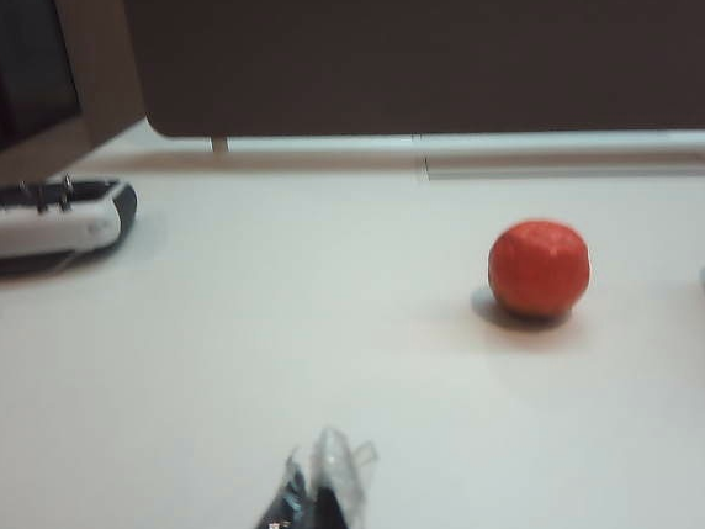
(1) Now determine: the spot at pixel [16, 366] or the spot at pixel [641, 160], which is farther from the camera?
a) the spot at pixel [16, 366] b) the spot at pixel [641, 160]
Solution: b
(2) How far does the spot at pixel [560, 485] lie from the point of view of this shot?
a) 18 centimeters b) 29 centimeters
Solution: b
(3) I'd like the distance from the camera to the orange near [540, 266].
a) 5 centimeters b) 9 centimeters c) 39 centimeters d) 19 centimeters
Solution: c
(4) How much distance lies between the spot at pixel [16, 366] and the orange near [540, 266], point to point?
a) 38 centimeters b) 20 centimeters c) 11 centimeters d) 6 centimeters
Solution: a
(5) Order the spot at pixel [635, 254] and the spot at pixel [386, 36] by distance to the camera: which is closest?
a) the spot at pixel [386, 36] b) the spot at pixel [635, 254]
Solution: b
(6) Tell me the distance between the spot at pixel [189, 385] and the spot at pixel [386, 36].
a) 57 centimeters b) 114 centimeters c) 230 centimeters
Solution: a
